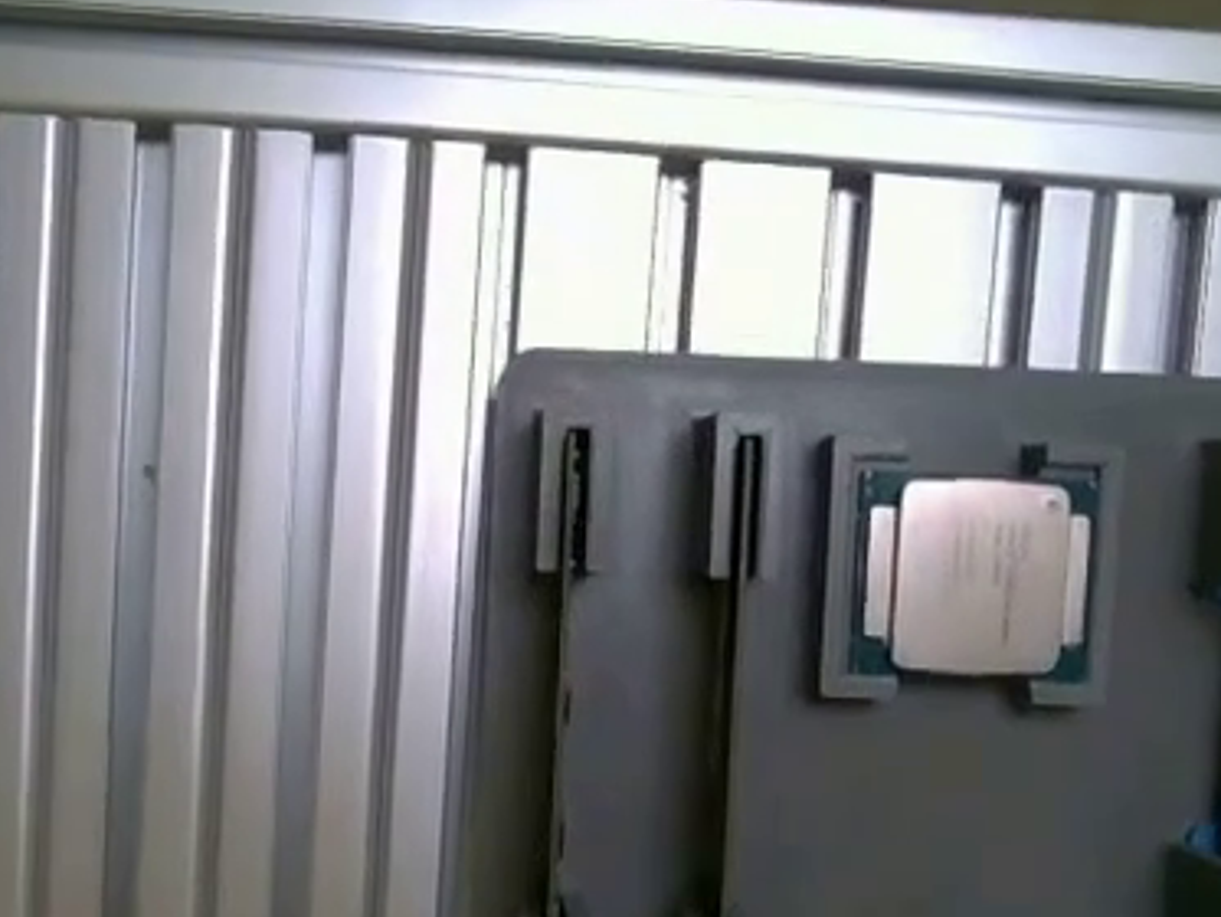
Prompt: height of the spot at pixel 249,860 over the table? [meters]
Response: 0.00

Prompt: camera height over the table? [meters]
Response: 0.30

